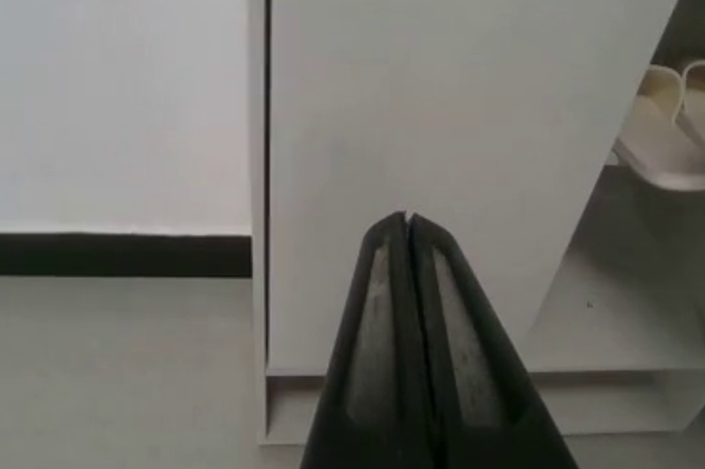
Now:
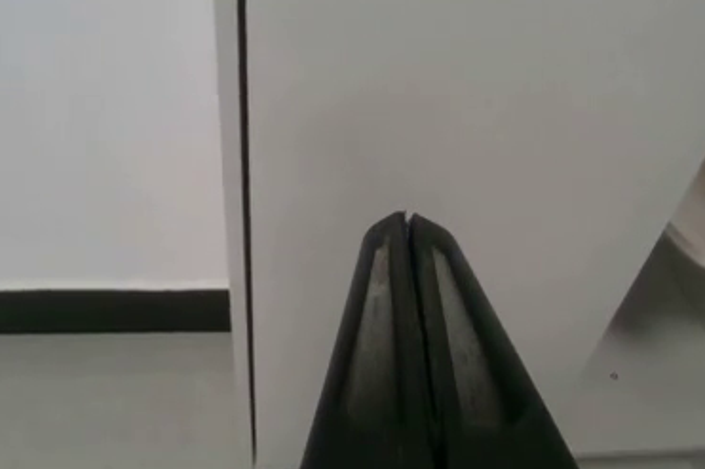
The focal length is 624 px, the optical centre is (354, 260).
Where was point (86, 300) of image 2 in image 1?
[112, 243]
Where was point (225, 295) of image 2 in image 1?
[247, 242]
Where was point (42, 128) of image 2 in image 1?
[80, 78]
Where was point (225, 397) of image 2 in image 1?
[238, 331]
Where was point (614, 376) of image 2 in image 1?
[589, 305]
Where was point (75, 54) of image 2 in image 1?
[112, 9]
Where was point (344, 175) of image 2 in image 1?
[350, 78]
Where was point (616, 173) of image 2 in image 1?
[571, 84]
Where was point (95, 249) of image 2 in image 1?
[123, 194]
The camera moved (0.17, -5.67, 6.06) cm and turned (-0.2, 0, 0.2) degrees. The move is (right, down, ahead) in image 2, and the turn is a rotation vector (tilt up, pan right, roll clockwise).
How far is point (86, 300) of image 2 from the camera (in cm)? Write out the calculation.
Same point in image 1: (112, 243)
Lens distortion: small
Corrected for the turn = (112, 243) rotated by (0.2, 0, -0.2) degrees = (112, 242)
Parallax in y = 242 - 300 = -58 px
Pixels from centre = 242 - 260 = -18 px
Depth = (focal length * move down - pixels from centre * move ahead) / parallax = (624 * (-5.67) - (-18) * 6.06) / (-58) = (-3538.08 - (-109.08)) / (-58) = -3429 / (-58) = 59.1 cm
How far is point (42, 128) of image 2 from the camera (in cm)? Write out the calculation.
Same point in image 1: (80, 78)
Lens distortion: small
Corrected for the turn = (80, 78) rotated by (0.2, 0, -0.2) degrees = (79, 77)
Parallax in y = 77 - 128 = -51 px
Pixels from centre = 77 - 260 = -183 px
Depth = (focal length * move down - pixels from centre * move ahead) / parallax = (624 * (-5.67) - (-183) * 6.06) / (-51) = (-3538.08 - (-1108.98)) / (-51) = -2429.1 / (-51) = 47.6 cm
